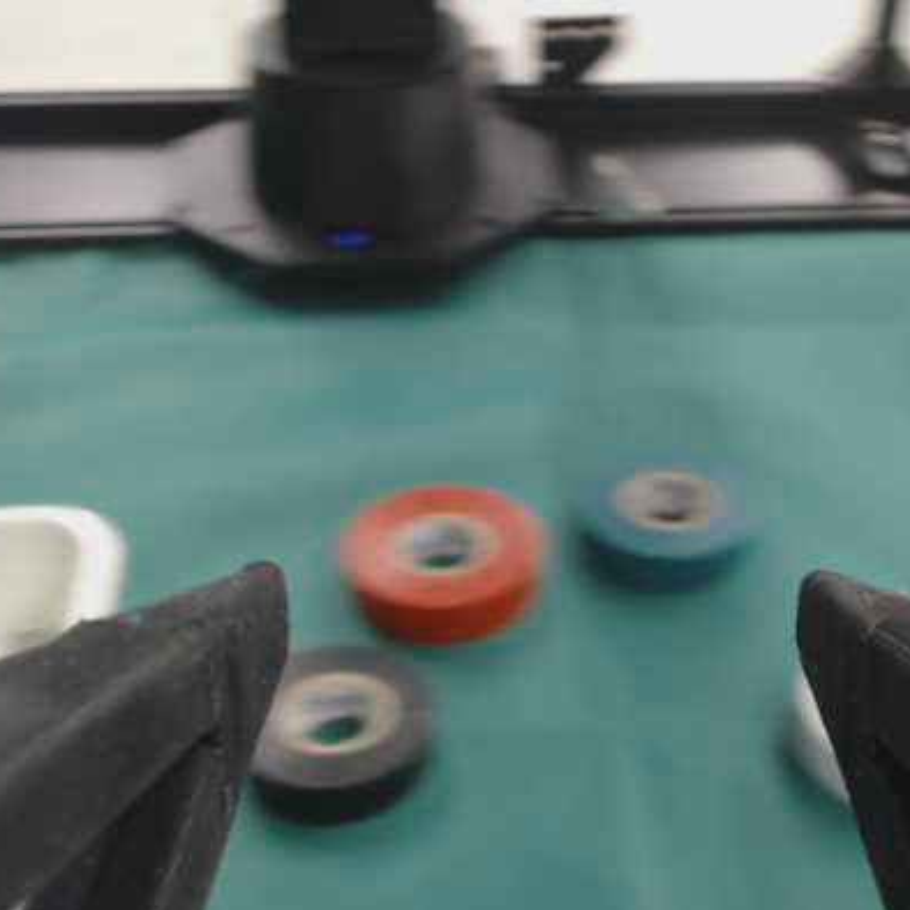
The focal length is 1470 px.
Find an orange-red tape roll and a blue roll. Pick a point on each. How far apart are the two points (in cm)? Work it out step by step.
Orange-red tape roll: at (439, 560), depth ≈ 56.9 cm
Blue roll: at (661, 525), depth ≈ 58.4 cm
Gap in the image plane ≈ 8.8 cm
Depth gap = 58.4 - 56.9 = 1.5 cm
Total distance = sqrt(gap in the image plane^2 + depth gap^2) = sqrt(8.8^2 + 1.5^2) = 8.9 cm
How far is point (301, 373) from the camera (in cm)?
68.6
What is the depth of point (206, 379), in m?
0.680
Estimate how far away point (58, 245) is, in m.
0.769
